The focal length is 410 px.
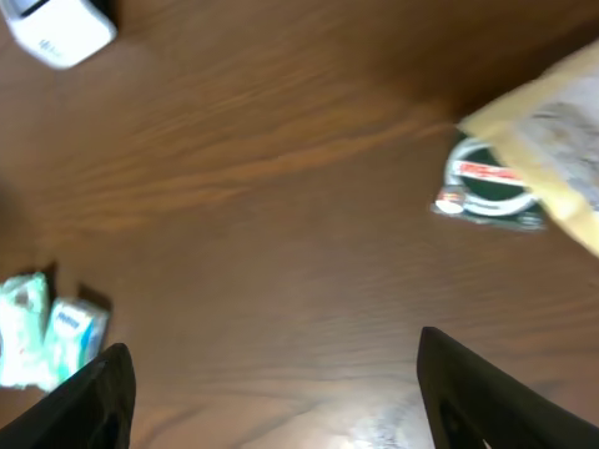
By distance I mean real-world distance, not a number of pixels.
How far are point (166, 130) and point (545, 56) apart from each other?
0.313m

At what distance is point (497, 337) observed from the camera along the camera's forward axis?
282 millimetres

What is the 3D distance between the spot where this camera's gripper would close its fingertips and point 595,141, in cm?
22.6

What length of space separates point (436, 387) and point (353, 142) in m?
0.253

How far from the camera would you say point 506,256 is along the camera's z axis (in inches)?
11.19

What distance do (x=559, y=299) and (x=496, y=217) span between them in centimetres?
6.8

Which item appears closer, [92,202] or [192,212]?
[192,212]

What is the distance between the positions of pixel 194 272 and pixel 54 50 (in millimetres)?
287

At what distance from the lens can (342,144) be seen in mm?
327

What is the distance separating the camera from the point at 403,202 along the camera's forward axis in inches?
12.13

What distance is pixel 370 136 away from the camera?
12.62 inches

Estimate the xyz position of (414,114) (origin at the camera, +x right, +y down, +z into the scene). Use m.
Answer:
(0.086, -0.083, 0.310)

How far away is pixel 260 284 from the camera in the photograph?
0.342 m

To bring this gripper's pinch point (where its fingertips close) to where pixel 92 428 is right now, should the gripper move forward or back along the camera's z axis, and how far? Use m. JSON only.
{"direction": "back", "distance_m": 0.021}

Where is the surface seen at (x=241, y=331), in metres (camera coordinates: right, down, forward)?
(-0.050, 0.091, 0.344)

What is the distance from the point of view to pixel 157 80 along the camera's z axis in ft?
1.296

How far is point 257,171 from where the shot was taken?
35.0 cm

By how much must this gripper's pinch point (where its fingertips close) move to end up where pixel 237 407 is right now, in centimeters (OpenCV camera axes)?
(-4.4, 12.1, 24.5)

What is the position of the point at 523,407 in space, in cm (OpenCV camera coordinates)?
(3.5, 2.9, 6.6)

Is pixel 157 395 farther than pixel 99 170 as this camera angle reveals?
No

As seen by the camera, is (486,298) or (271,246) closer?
(486,298)

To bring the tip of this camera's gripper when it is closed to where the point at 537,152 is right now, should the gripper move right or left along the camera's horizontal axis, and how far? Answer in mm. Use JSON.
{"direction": "right", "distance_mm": 139}

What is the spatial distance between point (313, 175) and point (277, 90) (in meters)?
0.084

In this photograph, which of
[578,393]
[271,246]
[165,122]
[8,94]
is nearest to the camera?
[578,393]

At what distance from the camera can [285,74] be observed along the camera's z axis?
0.349m

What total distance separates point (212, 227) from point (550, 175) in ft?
0.829

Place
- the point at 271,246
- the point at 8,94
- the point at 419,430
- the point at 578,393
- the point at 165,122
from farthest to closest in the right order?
the point at 8,94 → the point at 165,122 → the point at 271,246 → the point at 419,430 → the point at 578,393
